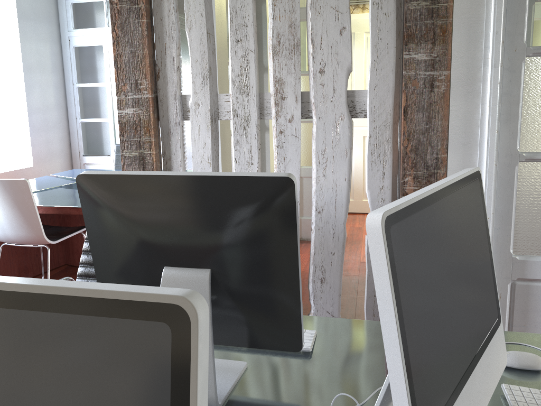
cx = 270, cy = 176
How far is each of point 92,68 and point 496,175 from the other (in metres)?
5.46

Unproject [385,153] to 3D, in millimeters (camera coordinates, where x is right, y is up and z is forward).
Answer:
(488, 99, 1988)

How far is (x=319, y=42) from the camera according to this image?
1.97 m

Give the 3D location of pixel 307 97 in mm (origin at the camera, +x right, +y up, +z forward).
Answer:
(162, 345, 2039)

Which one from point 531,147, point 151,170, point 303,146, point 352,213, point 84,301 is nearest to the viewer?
point 84,301

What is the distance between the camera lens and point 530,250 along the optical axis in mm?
1939

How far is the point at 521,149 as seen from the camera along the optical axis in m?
1.89

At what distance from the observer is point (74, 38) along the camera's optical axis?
223 inches

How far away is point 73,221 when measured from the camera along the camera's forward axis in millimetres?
3916

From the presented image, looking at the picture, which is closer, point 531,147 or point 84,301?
point 84,301

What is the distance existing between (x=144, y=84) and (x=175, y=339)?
6.31 feet

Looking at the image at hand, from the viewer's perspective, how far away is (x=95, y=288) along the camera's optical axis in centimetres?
37

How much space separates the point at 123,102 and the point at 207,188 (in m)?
1.39

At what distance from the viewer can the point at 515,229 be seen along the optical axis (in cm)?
194

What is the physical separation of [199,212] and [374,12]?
133cm

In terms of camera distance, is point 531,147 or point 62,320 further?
point 531,147

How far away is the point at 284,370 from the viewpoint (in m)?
1.10

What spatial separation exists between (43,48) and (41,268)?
2850 mm

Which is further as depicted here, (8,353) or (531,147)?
(531,147)

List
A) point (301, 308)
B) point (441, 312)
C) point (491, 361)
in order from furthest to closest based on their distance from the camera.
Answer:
point (301, 308)
point (491, 361)
point (441, 312)

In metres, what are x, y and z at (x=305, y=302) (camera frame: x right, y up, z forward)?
(0.23, -0.85, 3.18)

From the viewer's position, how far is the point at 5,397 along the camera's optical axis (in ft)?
1.26

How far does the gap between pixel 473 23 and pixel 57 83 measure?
5168 millimetres
